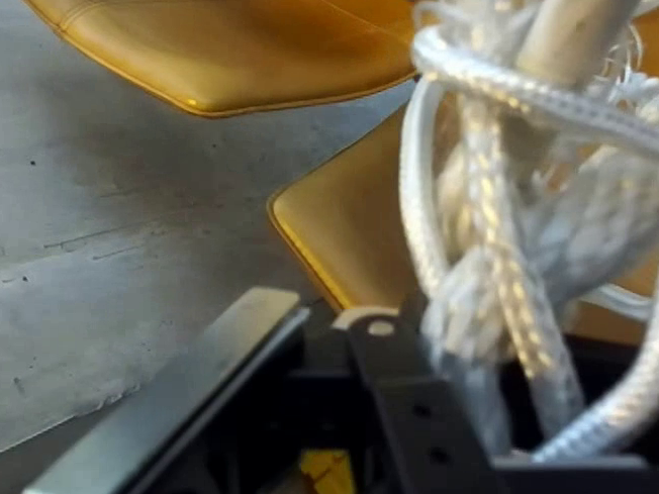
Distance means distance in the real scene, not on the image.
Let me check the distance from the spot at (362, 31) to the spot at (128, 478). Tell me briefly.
About 679 millimeters.

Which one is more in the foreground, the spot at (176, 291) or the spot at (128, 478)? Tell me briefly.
The spot at (128, 478).

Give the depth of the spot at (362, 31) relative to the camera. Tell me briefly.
Looks like 723 millimeters.

